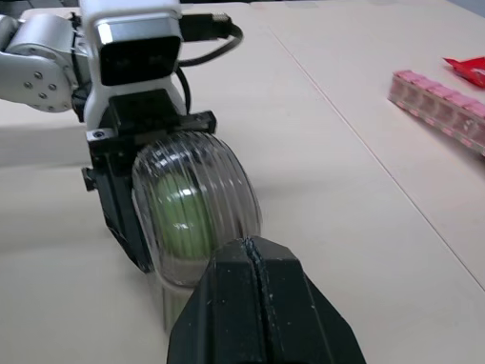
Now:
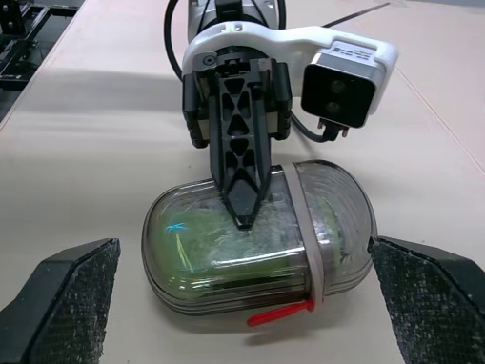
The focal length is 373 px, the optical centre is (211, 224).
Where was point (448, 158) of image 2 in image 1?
[345, 155]
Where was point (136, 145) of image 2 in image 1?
[45, 194]
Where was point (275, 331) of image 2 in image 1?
hidden
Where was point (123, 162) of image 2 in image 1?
[32, 214]
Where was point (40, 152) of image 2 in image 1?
out of view
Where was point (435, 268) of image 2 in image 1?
on the gripper
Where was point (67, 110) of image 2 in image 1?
out of view
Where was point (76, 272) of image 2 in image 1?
on the gripper
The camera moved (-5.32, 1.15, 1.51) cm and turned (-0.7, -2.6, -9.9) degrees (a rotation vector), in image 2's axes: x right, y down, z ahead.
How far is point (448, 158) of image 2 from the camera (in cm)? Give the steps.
Same point in image 1: (345, 155)
Lens distortion: small
Without the rotation = (345, 155) rotated by (0.7, 2.6, 9.9) degrees = (375, 175)
Disparity in x = 375 − 448 = -73 px
Pixels from centre = 375 − 211 = 164 px
Depth = (focal length × move right − pixels from centre × move ahead) ÷ disparity = (373 × (-5.32) − 164 × 1.51) ÷ (-73) = (-1984.36 − 247.64) ÷ (-73) = -2232 ÷ (-73) = 30.6 cm
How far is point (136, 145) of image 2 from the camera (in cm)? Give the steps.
Same point in image 1: (45, 194)
Lens distortion: small
Without the rotation = (45, 194) rotated by (0.7, 2.6, 9.9) degrees = (72, 164)
Disparity in x = 72 − 136 = -64 px
Pixels from centre = 72 − 211 = -139 px
Depth = (focal length × move right − pixels from centre × move ahead) ÷ disparity = (373 × (-5.32) − (-139) × 1.51) ÷ (-64) = (-1984.36 − (-209.89)) ÷ (-64) = -1774.47 ÷ (-64) = 27.7 cm
